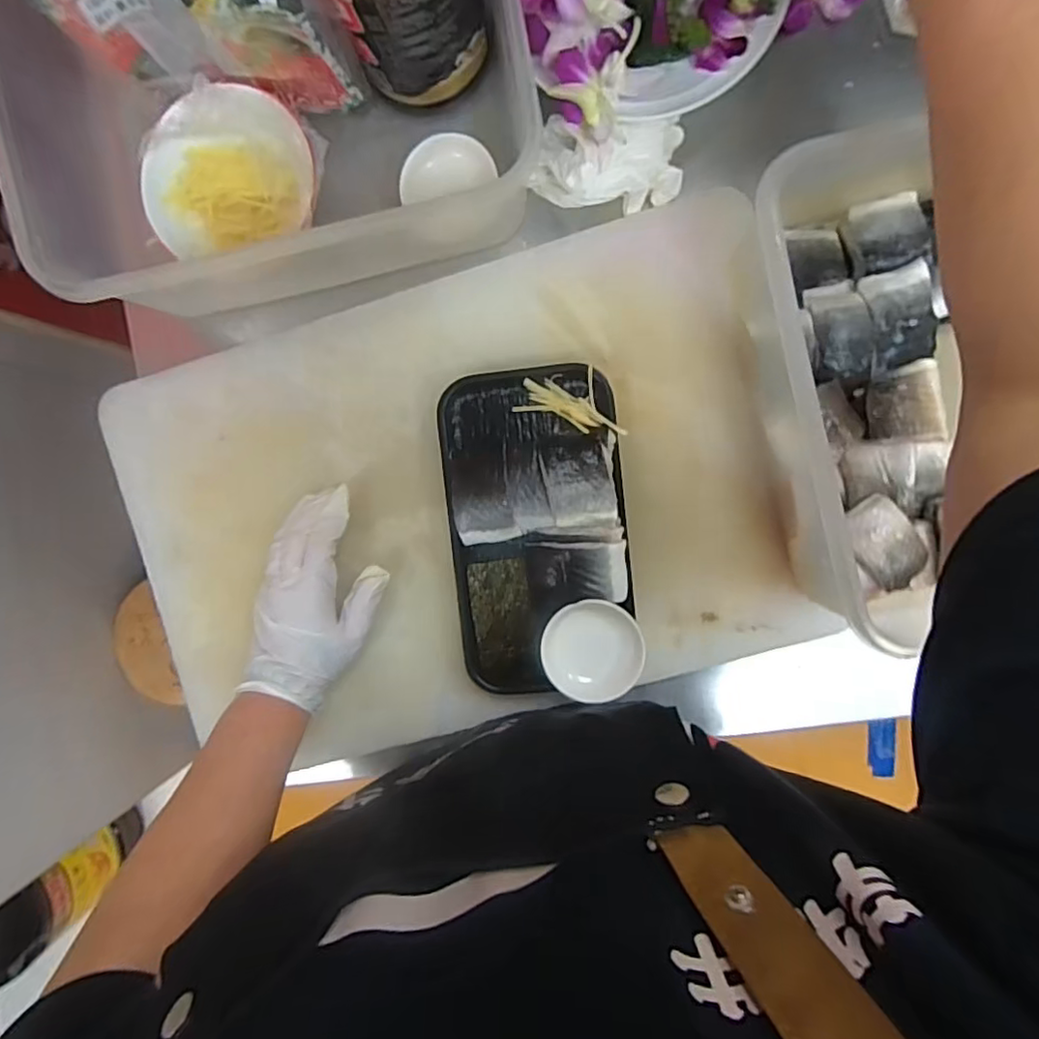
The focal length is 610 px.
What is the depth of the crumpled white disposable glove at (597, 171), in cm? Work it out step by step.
Opposite edges: (530, 177), (682, 182)
Actual size ≈ 11.2 cm
Size in the image = sqrt((682 - 530)^2 + (182 - 177)^2) = 152 px
Distance from the camera = focal length * actual size / size in the image = 610 * 11.2 / 152 = 44.9 cm
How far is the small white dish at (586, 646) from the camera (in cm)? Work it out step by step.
Opposite edges: (539, 652), (646, 652)
Actual size ≈ 7.8 cm
Size in the image = 646 - 539 = 107 px
Distance from the camera = focal length * actual size / size in the image = 610 * 7.8 / 107 = 44.5 cm
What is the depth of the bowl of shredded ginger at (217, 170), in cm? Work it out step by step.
Opposite edges: (209, 81), (209, 257)
Actual size ≈ 13.4 cm
Size in the image = 257 - 81 = 176 px
Distance from the camera = focal length * actual size / size in the image = 610 * 13.4 / 176 = 46.4 cm
